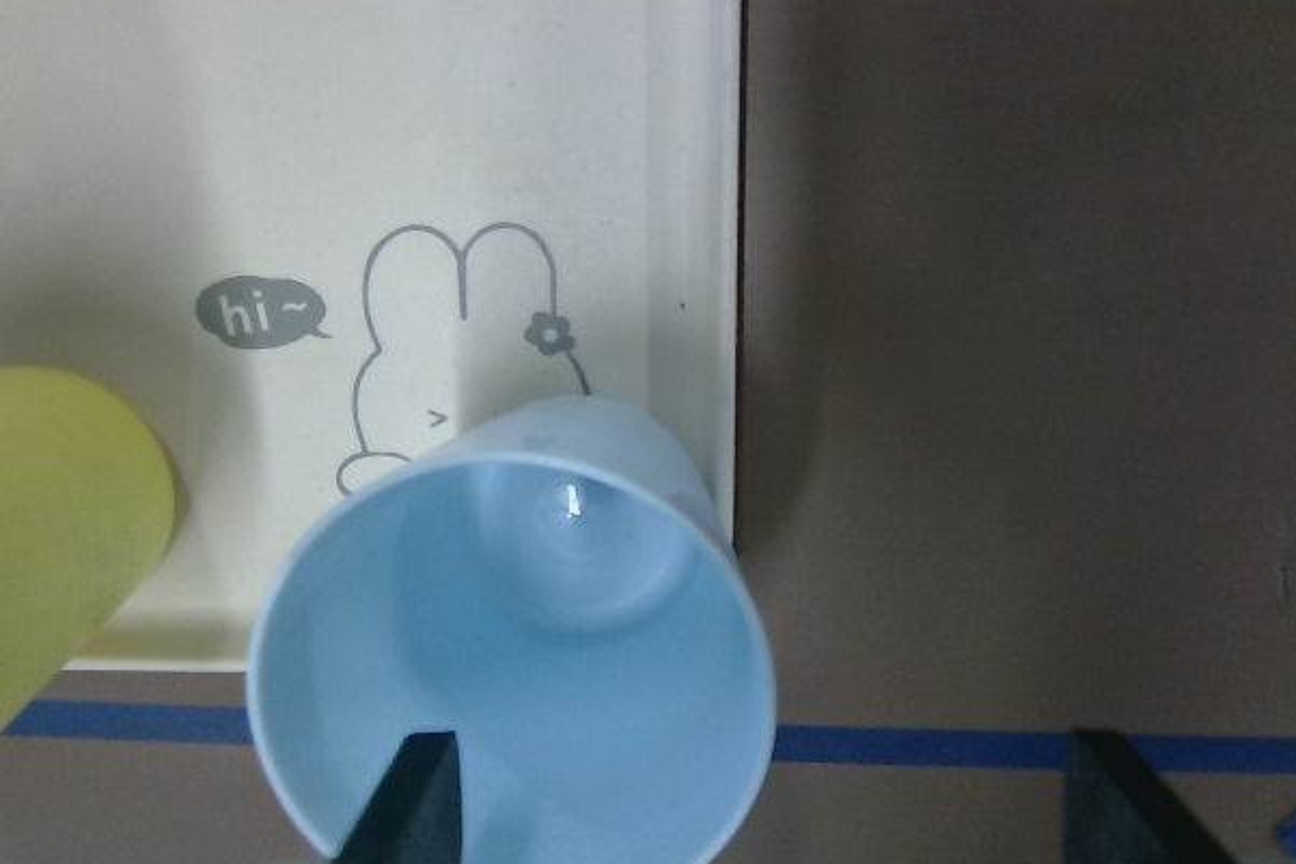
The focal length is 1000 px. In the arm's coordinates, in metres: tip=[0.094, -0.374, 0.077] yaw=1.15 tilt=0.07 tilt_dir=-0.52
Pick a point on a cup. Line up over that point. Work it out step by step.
Cup: at (529, 593)
Going straight down, the gripper lands at: (753, 586)
Error right in the image ≈ -0.051 m
Error up in the image ≈ 0.001 m
Image right, in the arm's axes = (cos(yaw), sin(yaw)) = (cos(1.15), sin(1.15)) = (0.408, 0.913)
Image up, in the arm's axes = (-sin(yaw), cos(yaw)) = (-0.913, 0.408)
Move = error right × image right + error up × image up = -0.051 × (0.408, 0.913) + 0.001 × (-0.913, 0.408) = (-0.022, -0.046) m
Goal = tip + move = (0.094, -0.374) + (-0.022, -0.046) = (0.072, -0.420) m
Distance to move = √((-0.022)² + (-0.046)²) = 0.051 m
Lined up to begin with (within 0.02 m)? 0.051 ≥ 0.02, so no
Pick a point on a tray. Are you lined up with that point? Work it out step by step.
Tray: at (371, 151)
Going straight down, the gripper lands at: (753, 586)
Error right in the image ≈ -0.079 m
Error up in the image ≈ 0.100 m
Image right, in the arm's axes = (cos(yaw), sin(yaw)) = (cos(1.15), sin(1.15)) = (0.408, 0.913)
Image up, in the arm's axes = (-sin(yaw), cos(yaw)) = (-0.913, 0.408)
Move = error right × image right + error up × image up = -0.079 × (0.408, 0.913) + 0.100 × (-0.913, 0.408) = (-0.124, -0.031) m
Goal = tip + move = (0.094, -0.374) + (-0.124, -0.031) = (-0.030, -0.405) m
Distance to move = √((-0.124)² + (-0.031)²) = 0.128 m
Lined up (within 0.02 m)? 0.128 ≥ 0.02, so no
